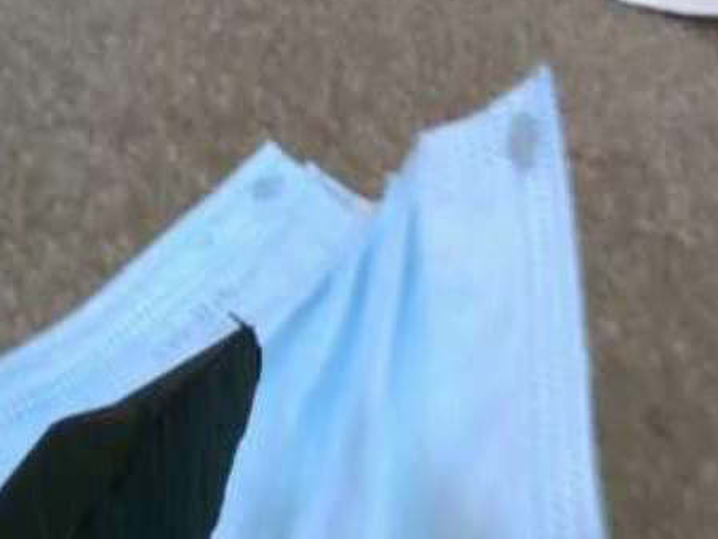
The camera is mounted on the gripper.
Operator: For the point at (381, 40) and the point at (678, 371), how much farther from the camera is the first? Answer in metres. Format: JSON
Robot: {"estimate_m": 0.093}
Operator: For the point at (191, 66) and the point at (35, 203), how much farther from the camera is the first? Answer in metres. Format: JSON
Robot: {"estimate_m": 0.044}
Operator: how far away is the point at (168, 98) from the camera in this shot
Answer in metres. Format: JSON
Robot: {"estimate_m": 0.279}
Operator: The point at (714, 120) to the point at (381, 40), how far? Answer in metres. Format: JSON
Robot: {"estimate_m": 0.128}
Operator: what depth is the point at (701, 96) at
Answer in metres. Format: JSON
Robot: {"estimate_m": 0.285}
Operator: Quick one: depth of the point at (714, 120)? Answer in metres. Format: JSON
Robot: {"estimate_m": 0.279}
